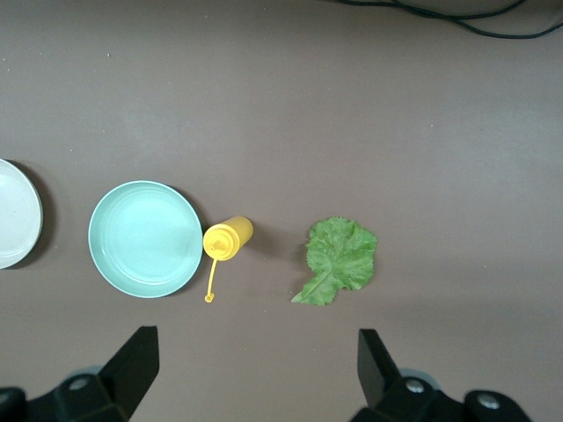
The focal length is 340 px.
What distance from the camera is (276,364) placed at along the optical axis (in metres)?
0.593

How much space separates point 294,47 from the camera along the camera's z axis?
54.3 cm

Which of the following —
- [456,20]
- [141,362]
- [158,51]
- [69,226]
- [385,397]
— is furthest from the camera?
[69,226]

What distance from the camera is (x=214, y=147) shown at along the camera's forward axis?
22.33 inches

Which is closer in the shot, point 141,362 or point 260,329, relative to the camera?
point 141,362

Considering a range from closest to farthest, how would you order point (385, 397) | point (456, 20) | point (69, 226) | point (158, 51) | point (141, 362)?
point (385, 397) < point (141, 362) < point (456, 20) < point (158, 51) < point (69, 226)

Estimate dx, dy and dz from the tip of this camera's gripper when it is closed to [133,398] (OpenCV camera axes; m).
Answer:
(-0.045, 0.010, -0.038)

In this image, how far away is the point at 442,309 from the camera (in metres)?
0.562

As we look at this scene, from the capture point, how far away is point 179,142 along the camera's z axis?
571 mm

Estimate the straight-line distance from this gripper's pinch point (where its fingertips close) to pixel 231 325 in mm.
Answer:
458

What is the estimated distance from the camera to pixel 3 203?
0.590 meters

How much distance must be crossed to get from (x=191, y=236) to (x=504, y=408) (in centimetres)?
52.6

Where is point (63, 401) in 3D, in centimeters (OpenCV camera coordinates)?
(-6.4, 5.5, 9.8)

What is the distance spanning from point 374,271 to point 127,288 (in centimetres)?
41.9

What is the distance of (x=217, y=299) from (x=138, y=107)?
0.353 m

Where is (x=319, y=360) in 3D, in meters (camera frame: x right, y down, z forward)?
(0.063, 0.255, 0.587)

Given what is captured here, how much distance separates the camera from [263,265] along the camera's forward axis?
57.9 centimetres

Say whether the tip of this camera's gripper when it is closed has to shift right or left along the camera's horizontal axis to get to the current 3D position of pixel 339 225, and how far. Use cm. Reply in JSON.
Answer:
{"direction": "right", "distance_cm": 10.1}

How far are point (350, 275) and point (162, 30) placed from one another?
20.01 inches

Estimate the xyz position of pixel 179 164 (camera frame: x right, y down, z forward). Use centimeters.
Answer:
(-17.6, -8.0, 57.4)

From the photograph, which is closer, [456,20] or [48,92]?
[456,20]

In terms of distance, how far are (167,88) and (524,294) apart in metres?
0.678

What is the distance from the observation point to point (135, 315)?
1.984 feet

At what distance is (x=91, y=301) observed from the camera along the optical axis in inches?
23.98

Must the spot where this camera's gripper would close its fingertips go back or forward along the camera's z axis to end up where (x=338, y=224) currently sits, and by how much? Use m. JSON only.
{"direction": "forward", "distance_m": 0.392}

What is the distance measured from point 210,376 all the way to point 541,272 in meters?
0.584
